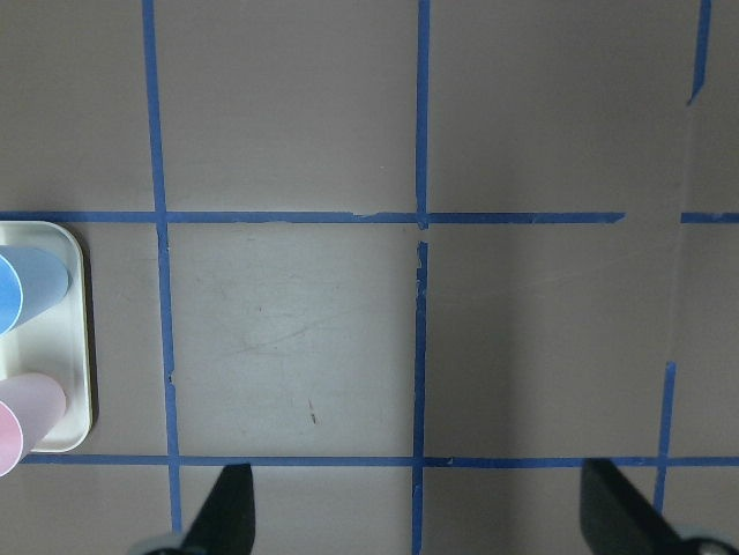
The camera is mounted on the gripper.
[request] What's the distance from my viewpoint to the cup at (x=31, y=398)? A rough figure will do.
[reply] 18 in.
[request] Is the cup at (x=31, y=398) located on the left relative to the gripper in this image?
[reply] Yep.
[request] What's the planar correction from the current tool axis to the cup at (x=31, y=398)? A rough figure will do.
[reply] Left 12 in, then down 3 in.
